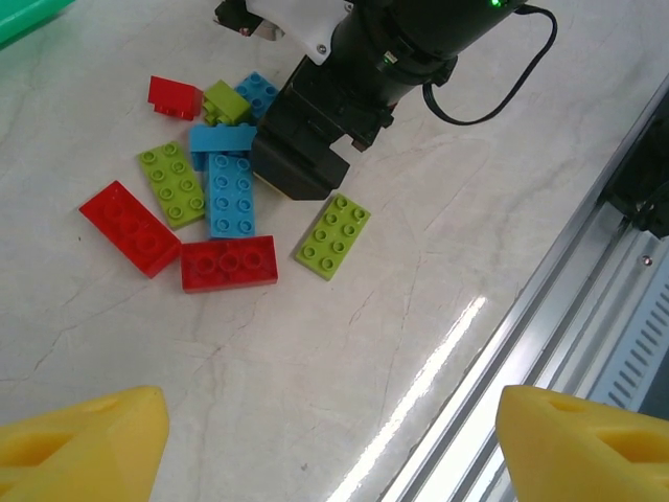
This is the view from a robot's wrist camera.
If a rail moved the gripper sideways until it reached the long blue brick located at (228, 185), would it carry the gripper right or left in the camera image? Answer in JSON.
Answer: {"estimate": "left"}
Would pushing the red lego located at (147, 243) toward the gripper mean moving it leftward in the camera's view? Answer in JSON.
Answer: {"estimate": "no"}
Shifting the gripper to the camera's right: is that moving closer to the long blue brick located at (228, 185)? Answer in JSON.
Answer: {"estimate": "no"}
